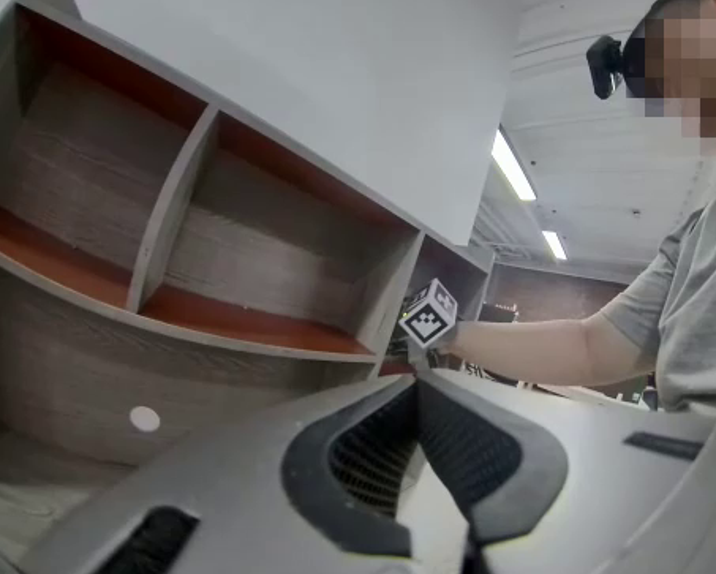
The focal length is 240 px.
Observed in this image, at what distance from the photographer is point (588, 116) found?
1.00 meters

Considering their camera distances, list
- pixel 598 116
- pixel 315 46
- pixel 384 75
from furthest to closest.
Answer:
pixel 598 116
pixel 384 75
pixel 315 46

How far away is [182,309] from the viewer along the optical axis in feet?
0.82

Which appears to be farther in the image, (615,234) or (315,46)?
(615,234)

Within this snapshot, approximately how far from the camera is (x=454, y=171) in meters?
0.55

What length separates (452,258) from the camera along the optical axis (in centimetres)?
45.3

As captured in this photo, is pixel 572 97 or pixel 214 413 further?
pixel 572 97

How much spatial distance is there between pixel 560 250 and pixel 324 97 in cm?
425.1

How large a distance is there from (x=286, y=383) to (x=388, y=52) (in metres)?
0.70

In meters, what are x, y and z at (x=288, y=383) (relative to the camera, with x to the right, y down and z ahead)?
(-0.129, 0.176, 0.428)

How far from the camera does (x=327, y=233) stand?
40.7 centimetres

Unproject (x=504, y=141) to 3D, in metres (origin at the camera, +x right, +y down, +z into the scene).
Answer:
(1.036, -1.045, 1.317)

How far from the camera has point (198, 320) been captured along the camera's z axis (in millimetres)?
244

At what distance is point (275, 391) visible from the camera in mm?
417

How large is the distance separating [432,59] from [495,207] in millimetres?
3440

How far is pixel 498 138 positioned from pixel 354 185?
1.72 m

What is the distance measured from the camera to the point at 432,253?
0.48 m

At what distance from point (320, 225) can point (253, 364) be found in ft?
0.84

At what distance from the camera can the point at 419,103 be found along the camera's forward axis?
44.1 centimetres

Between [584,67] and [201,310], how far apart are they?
2141mm

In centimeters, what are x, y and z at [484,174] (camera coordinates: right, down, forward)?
(39.2, -35.2, 63.0)

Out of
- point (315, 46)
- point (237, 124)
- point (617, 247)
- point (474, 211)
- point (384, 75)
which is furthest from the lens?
point (617, 247)

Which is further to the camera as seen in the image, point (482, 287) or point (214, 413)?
point (482, 287)
